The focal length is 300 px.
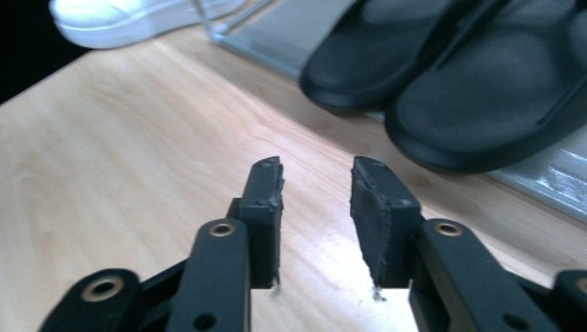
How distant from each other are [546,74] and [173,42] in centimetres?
39.1

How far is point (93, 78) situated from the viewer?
0.381 m

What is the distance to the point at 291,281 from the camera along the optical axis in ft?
0.610

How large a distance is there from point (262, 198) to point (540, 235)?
0.594ft

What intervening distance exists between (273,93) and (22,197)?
25.5 cm

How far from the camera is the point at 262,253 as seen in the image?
7.7cm

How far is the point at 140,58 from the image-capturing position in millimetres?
386

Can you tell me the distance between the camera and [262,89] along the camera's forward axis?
300 millimetres

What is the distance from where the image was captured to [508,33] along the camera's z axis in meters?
0.232

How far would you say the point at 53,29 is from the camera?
1.439ft

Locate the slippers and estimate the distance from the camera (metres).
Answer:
(442, 76), 0.211 metres

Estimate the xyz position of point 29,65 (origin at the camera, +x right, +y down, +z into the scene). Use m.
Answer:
(-0.379, -0.144, 0.431)

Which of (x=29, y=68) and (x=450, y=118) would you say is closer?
(x=450, y=118)

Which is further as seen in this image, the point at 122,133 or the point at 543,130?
the point at 122,133

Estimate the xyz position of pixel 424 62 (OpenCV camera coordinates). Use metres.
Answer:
(0.098, -0.077, 0.223)

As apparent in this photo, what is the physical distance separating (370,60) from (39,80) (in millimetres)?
453

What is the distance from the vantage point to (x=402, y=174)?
0.700 ft

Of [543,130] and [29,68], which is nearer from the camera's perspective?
[543,130]
